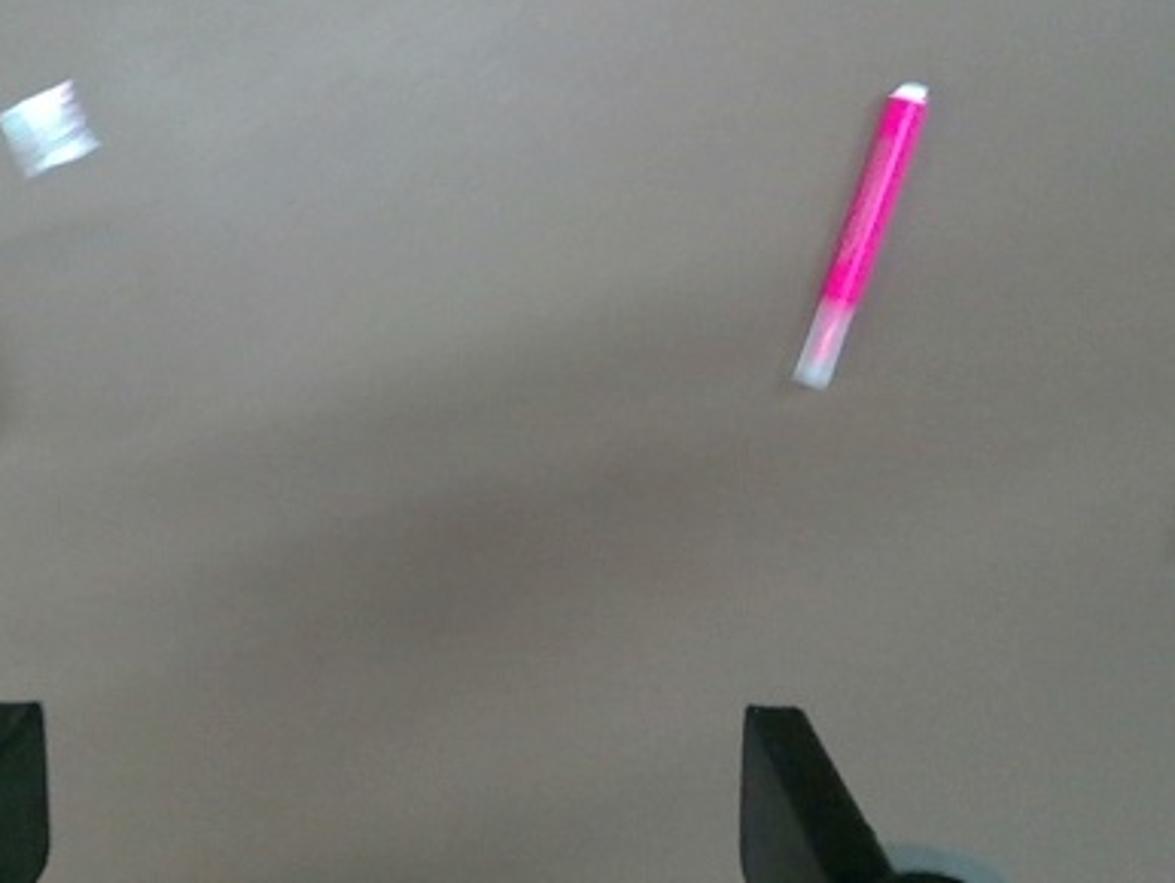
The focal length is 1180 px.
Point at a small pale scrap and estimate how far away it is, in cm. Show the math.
Location: (47, 129)
Edges: (10, 147), (82, 115)
Size in the image = √((82 − 10)² + (147 − 115)²) = 79 px
Physical size ≈ 3.2 cm
Depth = focal length × physical size / size in the image = 1180 × 3.2 / 79 = 47.8 cm
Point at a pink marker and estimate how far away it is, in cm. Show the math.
Location: (899, 135)
Edges: (811, 384), (915, 84)
Size in the image = √((915 − 811)² + (384 − 84)²) = 318 px
Physical size ≈ 13.4 cm
Depth = focal length × physical size / size in the image = 1180 × 13.4 / 318 = 49.7 cm
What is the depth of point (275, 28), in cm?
48.2
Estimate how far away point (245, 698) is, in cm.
50.9
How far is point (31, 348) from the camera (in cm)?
48.9
